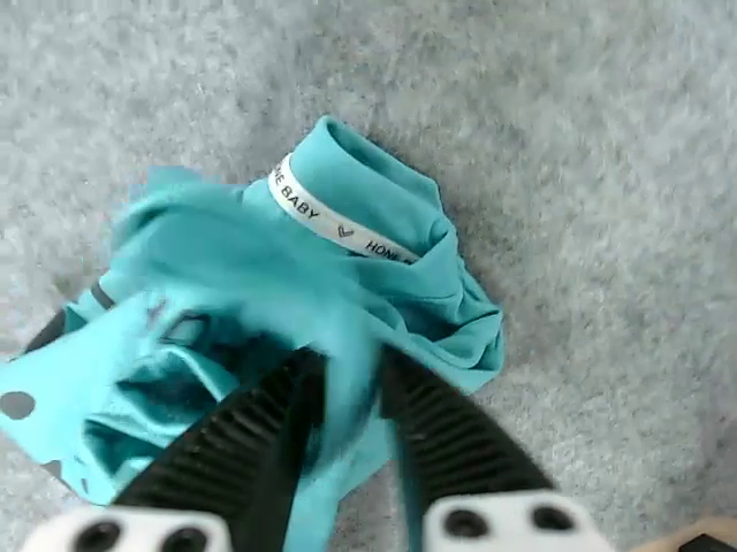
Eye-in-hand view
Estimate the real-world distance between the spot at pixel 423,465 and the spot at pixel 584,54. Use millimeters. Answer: 155 mm.
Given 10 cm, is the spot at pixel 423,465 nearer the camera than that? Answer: Yes.
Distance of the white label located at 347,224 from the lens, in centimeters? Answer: 15.9 cm.
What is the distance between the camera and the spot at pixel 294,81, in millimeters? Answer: 186 mm.
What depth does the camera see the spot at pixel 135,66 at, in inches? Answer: 7.3 in.
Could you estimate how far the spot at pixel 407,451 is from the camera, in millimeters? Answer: 91 mm.
